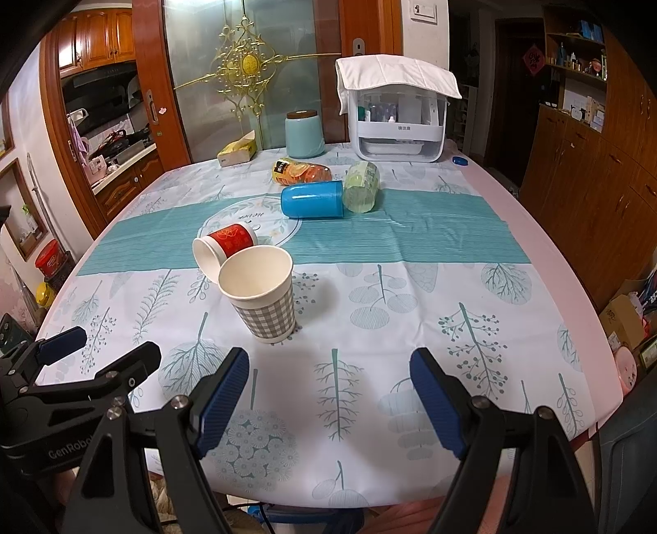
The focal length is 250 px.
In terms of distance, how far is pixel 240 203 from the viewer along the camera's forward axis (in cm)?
49.2

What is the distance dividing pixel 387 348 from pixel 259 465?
175 millimetres

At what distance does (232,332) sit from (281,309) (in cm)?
9.0

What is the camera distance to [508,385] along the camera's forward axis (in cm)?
20.5

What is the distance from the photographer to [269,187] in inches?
21.11

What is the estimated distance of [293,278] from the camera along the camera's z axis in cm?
33.3

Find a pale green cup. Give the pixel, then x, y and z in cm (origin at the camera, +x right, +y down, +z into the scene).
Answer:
[362, 187], at (5.5, -15.8, 39.6)

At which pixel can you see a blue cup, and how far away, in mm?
(313, 199), 389 mm

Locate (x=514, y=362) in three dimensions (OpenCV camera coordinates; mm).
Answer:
(214, 92, 223)

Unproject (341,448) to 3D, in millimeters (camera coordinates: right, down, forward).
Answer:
(11, 147, 188)

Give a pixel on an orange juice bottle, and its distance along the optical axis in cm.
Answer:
(301, 172), 45.7 cm

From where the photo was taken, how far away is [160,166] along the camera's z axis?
1522 mm

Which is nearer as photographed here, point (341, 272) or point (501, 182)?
point (341, 272)

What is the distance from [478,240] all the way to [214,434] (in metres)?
0.437

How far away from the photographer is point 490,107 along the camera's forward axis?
6.640 feet

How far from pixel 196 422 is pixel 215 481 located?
0.180 metres

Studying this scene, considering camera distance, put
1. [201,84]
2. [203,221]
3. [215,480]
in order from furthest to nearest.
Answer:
[201,84], [203,221], [215,480]

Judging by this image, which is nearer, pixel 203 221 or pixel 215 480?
pixel 215 480

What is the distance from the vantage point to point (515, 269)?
31.9cm

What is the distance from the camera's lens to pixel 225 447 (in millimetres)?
187
